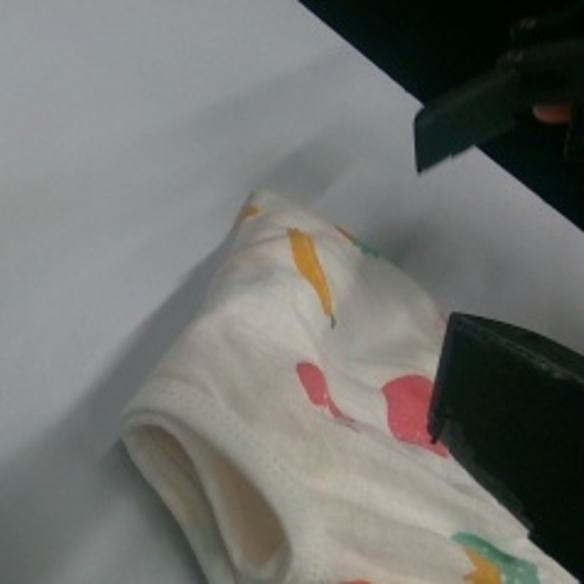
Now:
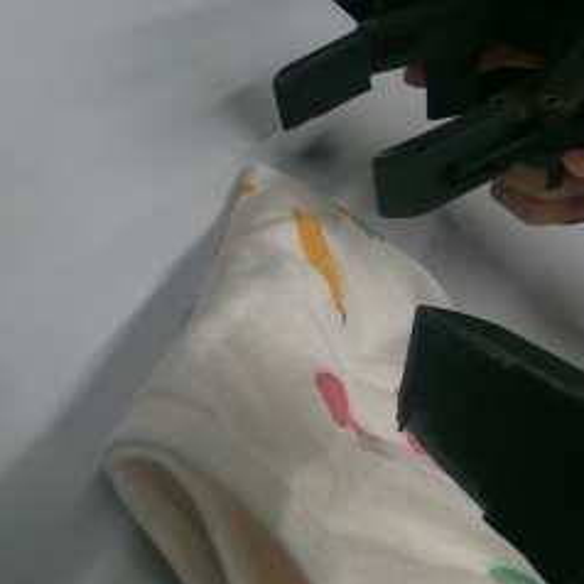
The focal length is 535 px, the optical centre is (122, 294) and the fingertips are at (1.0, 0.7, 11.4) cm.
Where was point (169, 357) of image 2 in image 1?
[176, 346]
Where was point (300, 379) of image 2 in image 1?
[283, 365]
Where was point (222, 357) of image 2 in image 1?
[216, 346]
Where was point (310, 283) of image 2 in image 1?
[298, 290]
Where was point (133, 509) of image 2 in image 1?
[143, 468]
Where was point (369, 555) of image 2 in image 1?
[334, 506]
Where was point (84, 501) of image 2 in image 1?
[104, 463]
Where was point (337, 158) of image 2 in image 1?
[336, 186]
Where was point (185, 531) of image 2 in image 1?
[186, 487]
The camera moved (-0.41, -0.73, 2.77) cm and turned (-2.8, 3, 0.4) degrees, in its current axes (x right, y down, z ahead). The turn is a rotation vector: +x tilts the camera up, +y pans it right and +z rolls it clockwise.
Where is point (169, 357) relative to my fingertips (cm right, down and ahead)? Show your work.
Match in image 1: (176, 346)
Lens distortion: small
With the camera's turn undone = (176, 346) rotated by (2.8, -3, -0.4) degrees = (148, 319)
Disparity in y = 319 - 357 = -38 px
Pixels from centre = 319 - 294 = 25 px
Depth = (focal length * move down - pixels from centre * move ahead) / disparity = (535 * (-0.73) - 25 * 2.77) / (-38) = (-390.55 - 69.25) / (-38) = -459.8 / (-38) = 12.1 cm
Right of the camera = (x - centre x) * depth / focal length = (169 - 122) * 12.1 / 535 = 1.1 cm
Down from the camera = (y - centre y) * depth / focal length = (357 - 294) * 12.1 / 535 = 1.4 cm
Offset = (right, down, depth) - fingertips = (1.1, 1.4, 12.1) - (1.0, 0.7, 11.4) = (0.1, 0.7, 0.7) cm
Would closing now pinch that exact spot? maybe
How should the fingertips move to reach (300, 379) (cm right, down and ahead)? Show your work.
Match in image 1: (283, 365)
Lens distortion: small
With the camera's turn undone = (283, 365) rotated by (2.8, -3, -0.4) degrees = (253, 337)
Disparity in x = 253 - 300 = -47 px
Pixels from centre = 253 - 122 = 131 px
Depth = (focal length * move right - pixels from centre * move ahead) / disparity = (535 * (-0.41) - 131 * 2.77) / (-47) = (-219.35 - 362.87) / (-47) = -582.22 / (-47) = 12.4 cm
Right of the camera = (x - centre x) * depth / focal length = (300 - 122) * 12.4 / 535 = 4.1 cm
Down from the camera = (y - centre y) * depth / focal length = (379 - 294) * 12.4 / 535 = 2.0 cm
Offset = (right, down, depth) - fingertips = (4.1, 2.0, 12.4) - (1.0, 0.7, 11.4) = (3.1, 1.3, 1.0) cm
Would closing now pinch that exact spot? maybe
